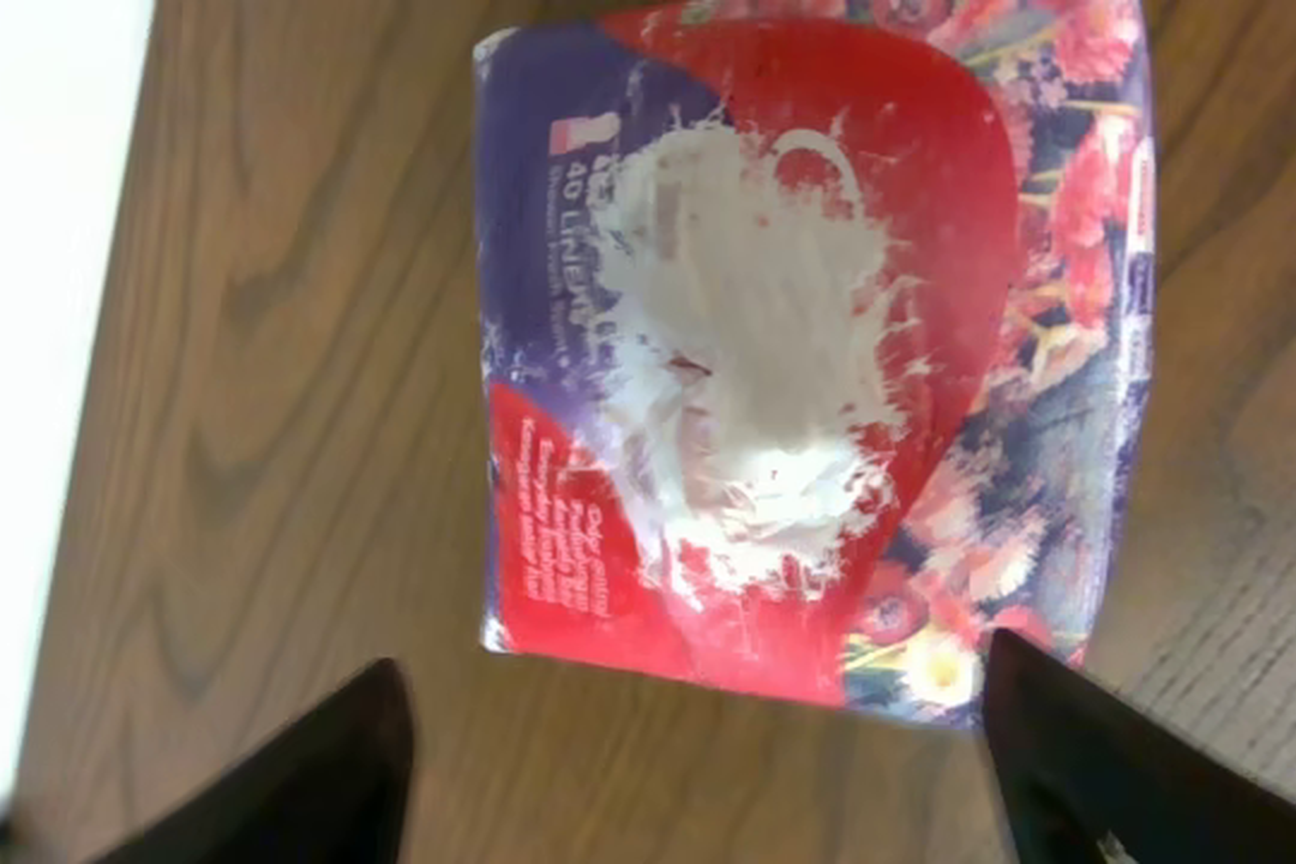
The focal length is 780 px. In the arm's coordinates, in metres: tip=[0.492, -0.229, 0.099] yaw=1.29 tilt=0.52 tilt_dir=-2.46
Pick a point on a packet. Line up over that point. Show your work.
Packet: pixel (812, 195)
Spot straight below the gripper: (790, 591)
Gap right in the picture: about 0.003 m
Gap up in the picture: about 0.068 m
Picture right, in the arm's axes = (cos(yaw), sin(yaw)) = (cos(1.29), sin(1.29)) = (0.277, 0.961)
Picture up, in the arm's axes = (-sin(yaw), cos(yaw)) = (-0.961, 0.277)
Move = gap right * picture right + gap up * picture up = 0.003 * (0.277, 0.961) + 0.068 * (-0.961, 0.277) = (-0.065, 0.022) m
New position = tip + move = (0.492, -0.229) + (-0.065, 0.022) = (0.427, -0.207) m
Length of the move = sqrt((-0.065)^2 + 0.022^2) = 0.069 m
Lined up before the move (within 0.02 m)? 0.069 >= 0.02, so no
